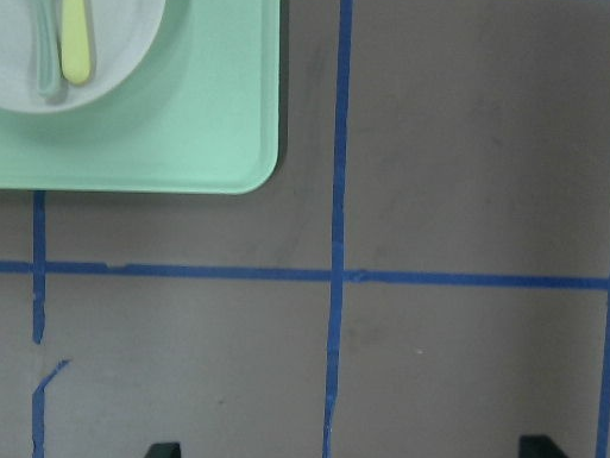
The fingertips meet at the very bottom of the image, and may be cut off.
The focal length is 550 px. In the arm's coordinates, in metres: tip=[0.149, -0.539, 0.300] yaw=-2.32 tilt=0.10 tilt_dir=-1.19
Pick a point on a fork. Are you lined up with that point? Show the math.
Fork: pixel (75, 26)
Spot straight below the gripper: (308, 315)
Error right in the picture ≈ -0.178 m
Error up in the picture ≈ 0.233 m
Picture right, in the arm's axes = (cos(yaw), sin(yaw)) = (cos(-2.32), sin(-2.32)) = (-0.681, -0.732)
Picture up, in the arm's axes = (-sin(yaw), cos(yaw)) = (0.732, -0.681)
Move = error right × picture right + error up × picture up = -0.178 × (-0.681, -0.732) + 0.233 × (0.732, -0.681) = (0.292, -0.028) m
New position = tip + move = (0.149, -0.539) + (0.292, -0.028) = (0.441, -0.567) m
Length of the move = √(0.292² + (-0.028)²) = 0.293 m
Lined up (within 0.02 m)? 0.293 ≥ 0.02, so no
